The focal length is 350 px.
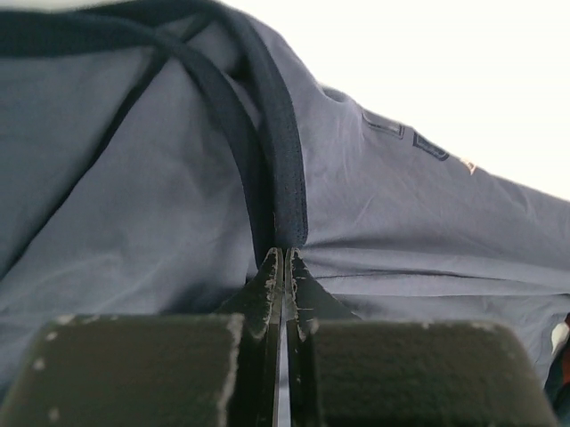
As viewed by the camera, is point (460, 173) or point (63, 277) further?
point (460, 173)

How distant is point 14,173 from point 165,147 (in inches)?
2.37

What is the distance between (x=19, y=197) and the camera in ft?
0.467

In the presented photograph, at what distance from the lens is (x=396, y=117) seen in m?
0.247

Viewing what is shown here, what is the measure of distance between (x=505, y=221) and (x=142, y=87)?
0.305 m

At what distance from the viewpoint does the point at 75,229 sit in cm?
15.5

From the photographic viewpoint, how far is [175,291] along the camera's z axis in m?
0.189

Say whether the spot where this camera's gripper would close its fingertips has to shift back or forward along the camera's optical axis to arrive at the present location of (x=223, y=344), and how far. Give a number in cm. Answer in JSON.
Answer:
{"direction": "back", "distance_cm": 11.7}

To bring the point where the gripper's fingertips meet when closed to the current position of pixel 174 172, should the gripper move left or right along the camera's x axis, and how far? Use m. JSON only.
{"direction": "left", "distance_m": 0.053}

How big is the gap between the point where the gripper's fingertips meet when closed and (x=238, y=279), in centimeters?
6.2

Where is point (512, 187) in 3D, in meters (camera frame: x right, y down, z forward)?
(0.207, -0.025, 0.313)

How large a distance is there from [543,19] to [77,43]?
37.7cm

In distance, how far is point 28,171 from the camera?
142 mm

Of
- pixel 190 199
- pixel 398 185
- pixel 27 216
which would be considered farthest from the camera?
pixel 398 185

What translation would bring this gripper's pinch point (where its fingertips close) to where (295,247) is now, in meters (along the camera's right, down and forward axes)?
(0.006, -0.003, 0.007)

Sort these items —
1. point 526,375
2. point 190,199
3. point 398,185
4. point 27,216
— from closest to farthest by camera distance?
point 526,375, point 27,216, point 190,199, point 398,185

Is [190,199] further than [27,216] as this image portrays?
Yes

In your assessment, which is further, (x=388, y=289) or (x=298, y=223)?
(x=388, y=289)

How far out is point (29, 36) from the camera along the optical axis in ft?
0.450

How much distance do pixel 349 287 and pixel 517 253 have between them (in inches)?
7.32

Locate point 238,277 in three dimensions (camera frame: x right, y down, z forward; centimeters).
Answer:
(-2.8, 3.7, 20.1)

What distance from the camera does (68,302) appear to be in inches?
6.44

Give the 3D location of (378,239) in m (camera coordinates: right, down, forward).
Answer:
(0.064, 0.017, 0.239)

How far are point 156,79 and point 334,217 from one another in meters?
0.122

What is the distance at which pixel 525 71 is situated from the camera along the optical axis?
1.022 feet

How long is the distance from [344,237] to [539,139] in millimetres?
264

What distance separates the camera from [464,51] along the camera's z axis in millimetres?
269
